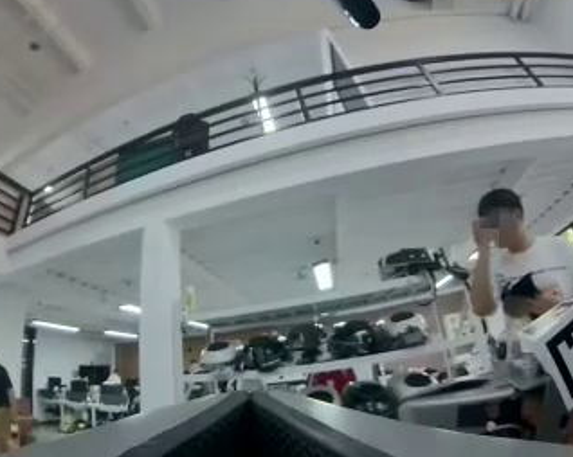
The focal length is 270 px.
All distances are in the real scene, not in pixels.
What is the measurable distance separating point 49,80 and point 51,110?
2.035 ft

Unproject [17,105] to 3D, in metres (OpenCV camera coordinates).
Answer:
(-4.531, -2.359, 3.204)

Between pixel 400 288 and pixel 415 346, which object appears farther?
pixel 400 288

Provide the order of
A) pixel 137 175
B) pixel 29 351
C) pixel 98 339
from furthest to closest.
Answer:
pixel 98 339
pixel 29 351
pixel 137 175

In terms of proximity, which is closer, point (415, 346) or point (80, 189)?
point (415, 346)

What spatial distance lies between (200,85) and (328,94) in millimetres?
2910

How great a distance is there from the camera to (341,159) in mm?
1789

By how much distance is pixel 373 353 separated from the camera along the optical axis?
4.587 ft

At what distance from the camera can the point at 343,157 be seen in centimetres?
179.0

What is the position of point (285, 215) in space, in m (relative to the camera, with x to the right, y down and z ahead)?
(-0.007, -0.127, 2.562)

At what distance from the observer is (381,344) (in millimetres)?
1406

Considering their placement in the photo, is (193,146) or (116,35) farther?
(116,35)

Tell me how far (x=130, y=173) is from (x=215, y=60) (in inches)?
69.03

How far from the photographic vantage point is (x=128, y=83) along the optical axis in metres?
3.02

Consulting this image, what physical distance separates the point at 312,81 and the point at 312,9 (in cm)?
165.1

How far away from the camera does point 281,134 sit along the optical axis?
1864 millimetres

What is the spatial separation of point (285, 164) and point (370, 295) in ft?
3.29

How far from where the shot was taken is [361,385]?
140.2 centimetres

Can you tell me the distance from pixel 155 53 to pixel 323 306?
12.588ft

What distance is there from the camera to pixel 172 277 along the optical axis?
5.682 ft

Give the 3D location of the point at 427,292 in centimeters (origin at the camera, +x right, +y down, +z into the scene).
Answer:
(76.5, 32.6, 139.4)

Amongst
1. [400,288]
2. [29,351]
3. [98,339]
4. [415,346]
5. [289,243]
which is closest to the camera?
[415,346]

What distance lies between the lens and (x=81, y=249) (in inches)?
75.42
